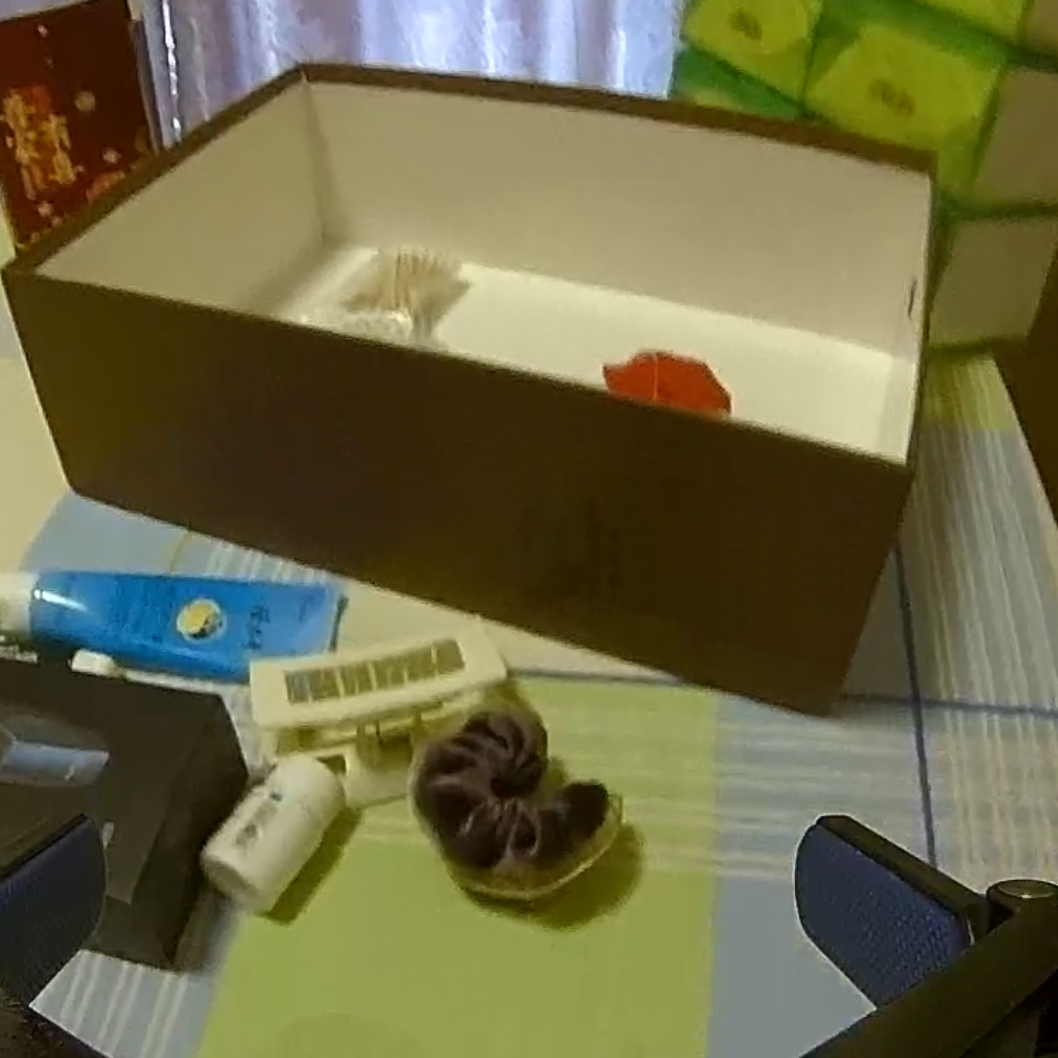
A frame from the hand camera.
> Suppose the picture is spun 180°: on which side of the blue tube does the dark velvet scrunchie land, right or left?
left
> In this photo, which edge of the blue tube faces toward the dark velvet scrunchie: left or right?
right
